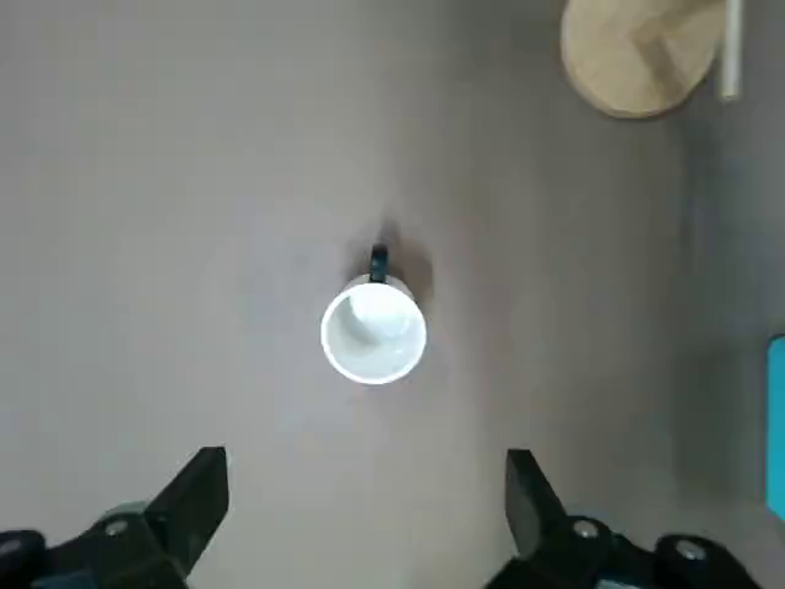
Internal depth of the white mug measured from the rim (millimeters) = 77
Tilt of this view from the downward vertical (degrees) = 12
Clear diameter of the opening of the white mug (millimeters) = 91
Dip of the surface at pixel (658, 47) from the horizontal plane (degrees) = 1
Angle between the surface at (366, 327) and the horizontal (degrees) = 1
